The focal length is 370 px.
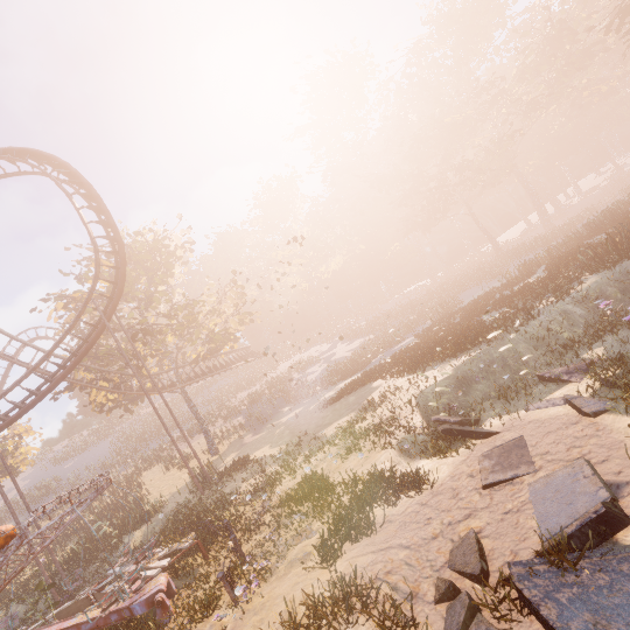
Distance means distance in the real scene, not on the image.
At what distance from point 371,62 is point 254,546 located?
67.4 meters

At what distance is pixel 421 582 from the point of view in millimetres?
5905

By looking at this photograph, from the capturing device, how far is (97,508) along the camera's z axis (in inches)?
1186

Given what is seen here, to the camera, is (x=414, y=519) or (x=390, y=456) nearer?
(x=414, y=519)

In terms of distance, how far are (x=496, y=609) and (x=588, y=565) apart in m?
1.26

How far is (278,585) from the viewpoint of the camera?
7.59 meters

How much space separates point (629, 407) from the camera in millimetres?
7507

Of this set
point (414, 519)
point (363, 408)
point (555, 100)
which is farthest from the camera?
point (555, 100)

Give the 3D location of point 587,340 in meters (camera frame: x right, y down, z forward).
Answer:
(8.06, 0.80, 11.55)

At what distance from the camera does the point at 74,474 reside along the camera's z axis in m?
46.4

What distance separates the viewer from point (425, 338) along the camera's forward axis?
84.6 ft

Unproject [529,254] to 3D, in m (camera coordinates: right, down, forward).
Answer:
(24.12, -6.62, 44.21)

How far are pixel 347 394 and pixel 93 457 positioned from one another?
151ft

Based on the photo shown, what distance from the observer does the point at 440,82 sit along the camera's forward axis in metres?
54.6

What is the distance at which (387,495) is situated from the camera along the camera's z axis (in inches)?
365

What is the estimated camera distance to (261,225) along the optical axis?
201 feet

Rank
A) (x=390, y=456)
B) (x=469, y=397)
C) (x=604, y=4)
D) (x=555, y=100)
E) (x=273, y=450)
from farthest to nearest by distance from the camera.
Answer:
(x=604, y=4) → (x=555, y=100) → (x=273, y=450) → (x=469, y=397) → (x=390, y=456)

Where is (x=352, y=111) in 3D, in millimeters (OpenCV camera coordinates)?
(5792, -32129, 61631)

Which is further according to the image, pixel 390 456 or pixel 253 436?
pixel 253 436

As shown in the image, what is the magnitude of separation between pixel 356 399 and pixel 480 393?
8.82 m

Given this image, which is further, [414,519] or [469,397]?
[469,397]

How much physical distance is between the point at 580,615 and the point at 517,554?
1.61 metres

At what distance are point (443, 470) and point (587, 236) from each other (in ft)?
90.8
